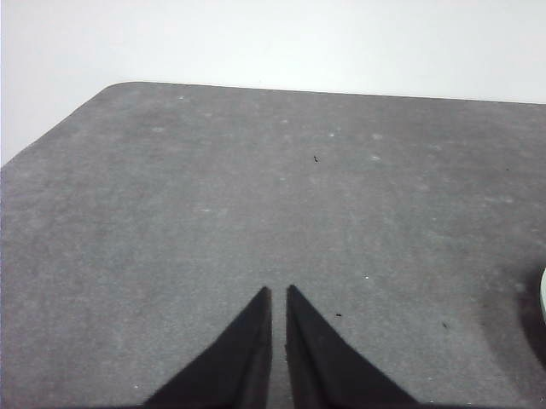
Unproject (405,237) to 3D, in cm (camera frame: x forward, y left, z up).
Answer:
(35.2, -11.4, -2.9)

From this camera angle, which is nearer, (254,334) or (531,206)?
(254,334)

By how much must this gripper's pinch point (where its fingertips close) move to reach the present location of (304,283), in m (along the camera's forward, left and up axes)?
(0.172, -0.018, -0.030)

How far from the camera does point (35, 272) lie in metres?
0.290

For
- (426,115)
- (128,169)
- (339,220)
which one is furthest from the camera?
(426,115)

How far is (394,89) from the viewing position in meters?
0.711

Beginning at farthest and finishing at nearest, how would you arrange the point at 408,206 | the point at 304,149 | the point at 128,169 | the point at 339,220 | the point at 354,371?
the point at 304,149
the point at 128,169
the point at 408,206
the point at 339,220
the point at 354,371

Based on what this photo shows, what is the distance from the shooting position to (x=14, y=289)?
0.903 ft

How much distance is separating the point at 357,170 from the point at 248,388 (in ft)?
1.299

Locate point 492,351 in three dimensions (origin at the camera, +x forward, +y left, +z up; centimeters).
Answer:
(25.2, -13.8, -9.5)

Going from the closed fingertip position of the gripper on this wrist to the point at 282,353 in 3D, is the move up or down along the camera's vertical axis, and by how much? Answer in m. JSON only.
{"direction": "down", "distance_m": 0.063}

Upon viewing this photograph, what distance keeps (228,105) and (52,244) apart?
0.378m

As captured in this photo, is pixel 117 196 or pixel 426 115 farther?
pixel 426 115

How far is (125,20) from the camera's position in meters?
0.642

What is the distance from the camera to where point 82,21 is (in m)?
0.641

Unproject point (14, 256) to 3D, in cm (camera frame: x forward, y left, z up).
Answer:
(30.2, 20.6, -4.0)

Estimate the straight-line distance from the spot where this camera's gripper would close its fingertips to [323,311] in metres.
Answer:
0.160

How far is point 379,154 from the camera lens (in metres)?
0.498

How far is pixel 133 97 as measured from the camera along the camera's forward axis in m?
0.628

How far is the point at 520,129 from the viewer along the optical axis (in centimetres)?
60.5

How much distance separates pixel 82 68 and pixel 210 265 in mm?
555

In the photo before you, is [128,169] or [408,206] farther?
[128,169]

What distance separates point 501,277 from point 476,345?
0.274 feet

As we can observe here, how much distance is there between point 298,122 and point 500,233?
31.7 centimetres

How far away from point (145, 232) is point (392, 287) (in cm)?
21.0

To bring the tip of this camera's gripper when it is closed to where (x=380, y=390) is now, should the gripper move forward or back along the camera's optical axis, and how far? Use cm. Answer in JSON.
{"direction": "back", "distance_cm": 5.3}

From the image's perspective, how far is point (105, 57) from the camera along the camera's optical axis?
2.204 feet
